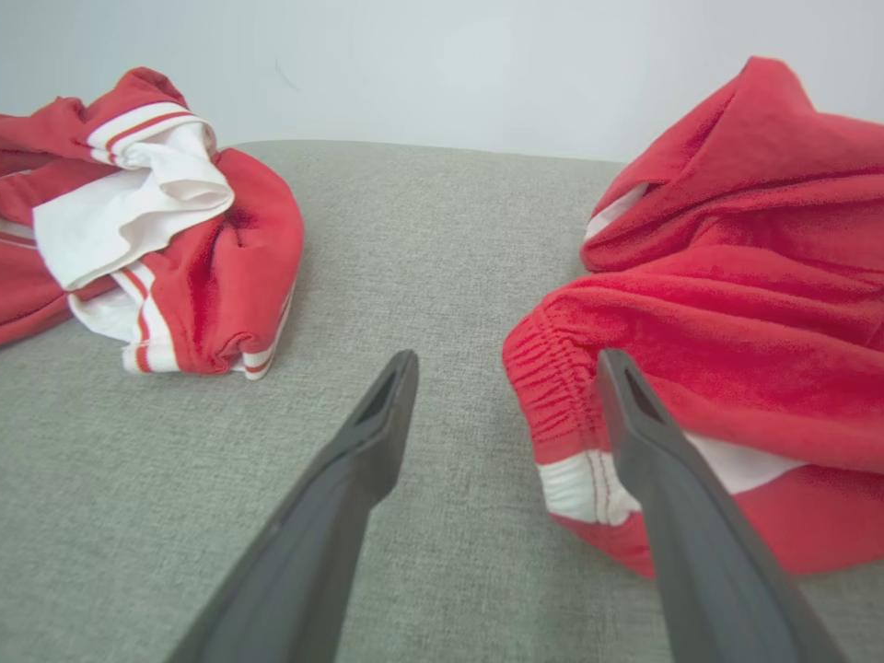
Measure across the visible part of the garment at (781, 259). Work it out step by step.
Real span ~ 16.7 cm
Edges: (738, 75), (854, 563)
Span in pixels = sqrt((854 - 738)**2 + (563 - 75)**2) = 502 px
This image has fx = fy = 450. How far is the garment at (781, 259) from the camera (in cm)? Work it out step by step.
Distance from the camera = focal length * real span / span in pixels = 450 * 16.7 / 502 = 15.0 cm
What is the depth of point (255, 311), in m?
0.173
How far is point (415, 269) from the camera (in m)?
0.238
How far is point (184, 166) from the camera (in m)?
0.205
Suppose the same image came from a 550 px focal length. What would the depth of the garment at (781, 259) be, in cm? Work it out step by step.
Distance from the camera = focal length * real span / span in pixels = 550 * 16.7 / 502 = 18.3 cm
